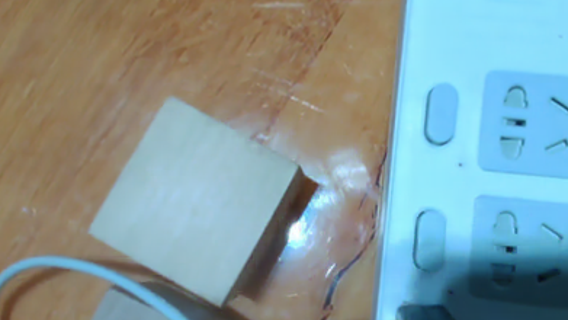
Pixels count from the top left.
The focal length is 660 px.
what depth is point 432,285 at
19.4 centimetres
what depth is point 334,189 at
25.1 centimetres
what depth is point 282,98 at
25.7 centimetres
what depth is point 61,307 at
25.3 centimetres
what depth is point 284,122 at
25.6 centimetres
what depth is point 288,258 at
24.9 centimetres
